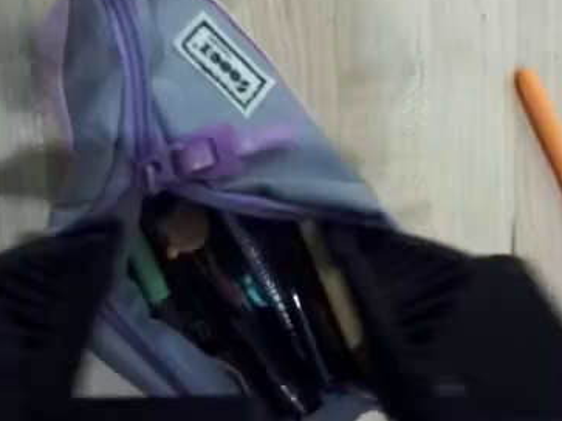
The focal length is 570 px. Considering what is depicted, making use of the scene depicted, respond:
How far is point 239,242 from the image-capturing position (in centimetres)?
22.5

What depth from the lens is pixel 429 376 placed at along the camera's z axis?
0.128 meters

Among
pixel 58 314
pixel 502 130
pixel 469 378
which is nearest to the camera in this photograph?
pixel 469 378

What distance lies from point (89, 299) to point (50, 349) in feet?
0.078

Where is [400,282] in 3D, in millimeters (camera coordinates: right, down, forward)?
(34, 20, 167)

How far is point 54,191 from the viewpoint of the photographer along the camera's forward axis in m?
0.249

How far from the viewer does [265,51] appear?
262mm

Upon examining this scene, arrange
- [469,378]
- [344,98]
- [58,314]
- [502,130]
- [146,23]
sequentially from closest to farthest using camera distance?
1. [469,378]
2. [58,314]
3. [146,23]
4. [344,98]
5. [502,130]

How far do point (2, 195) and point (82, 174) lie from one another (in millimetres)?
73

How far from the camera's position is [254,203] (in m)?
0.200

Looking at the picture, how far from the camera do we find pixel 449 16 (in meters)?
0.280

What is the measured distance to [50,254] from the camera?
0.168 metres

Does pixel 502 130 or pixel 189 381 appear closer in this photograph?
pixel 189 381

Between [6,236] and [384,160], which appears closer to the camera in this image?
[6,236]

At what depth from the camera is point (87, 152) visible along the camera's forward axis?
0.644 ft

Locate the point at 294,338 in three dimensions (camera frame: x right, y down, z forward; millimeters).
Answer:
(5, 53, 240)

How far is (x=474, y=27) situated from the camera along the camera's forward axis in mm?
284

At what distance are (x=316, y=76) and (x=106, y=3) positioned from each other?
10.9 centimetres

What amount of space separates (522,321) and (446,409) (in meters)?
0.039

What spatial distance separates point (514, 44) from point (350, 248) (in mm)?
173

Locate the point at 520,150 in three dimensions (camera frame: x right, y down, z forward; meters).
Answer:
(0.120, -0.031, 0.299)

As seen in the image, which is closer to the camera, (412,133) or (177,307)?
(177,307)

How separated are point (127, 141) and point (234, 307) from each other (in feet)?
0.269
